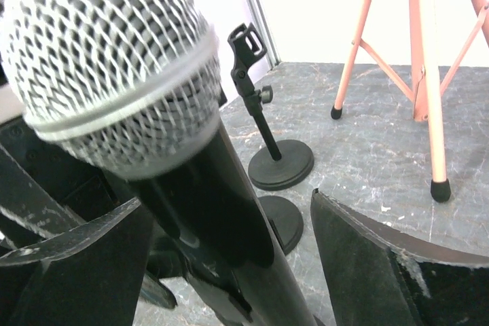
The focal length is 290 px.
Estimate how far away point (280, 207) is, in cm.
41.9
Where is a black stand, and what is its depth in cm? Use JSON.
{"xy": [280, 166], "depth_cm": 48.1}
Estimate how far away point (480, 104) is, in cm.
43.4
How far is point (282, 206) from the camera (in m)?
0.417
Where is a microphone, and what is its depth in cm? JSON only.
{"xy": [111, 62], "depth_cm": 5.9}
